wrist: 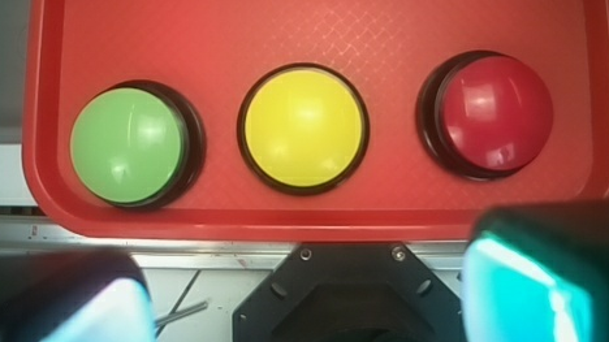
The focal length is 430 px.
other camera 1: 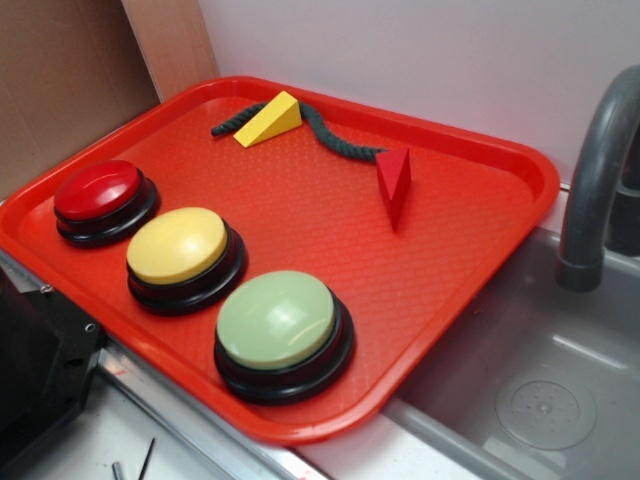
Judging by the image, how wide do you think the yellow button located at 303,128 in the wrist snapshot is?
8.0 cm

